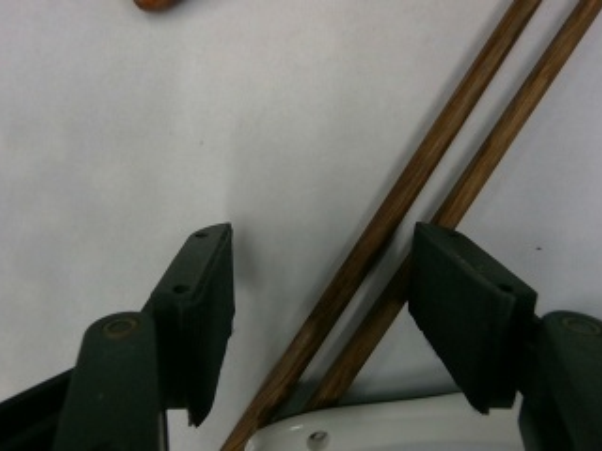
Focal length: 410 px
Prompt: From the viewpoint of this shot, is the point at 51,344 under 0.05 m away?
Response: Nope

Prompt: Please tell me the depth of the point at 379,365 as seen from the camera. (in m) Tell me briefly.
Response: Close to 0.120 m.

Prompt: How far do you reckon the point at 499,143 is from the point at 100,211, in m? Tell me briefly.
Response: About 0.109 m, straight-line.

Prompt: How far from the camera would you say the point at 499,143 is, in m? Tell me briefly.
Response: It's 0.108 m away.

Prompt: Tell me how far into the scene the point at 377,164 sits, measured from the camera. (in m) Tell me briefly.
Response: 0.109 m.

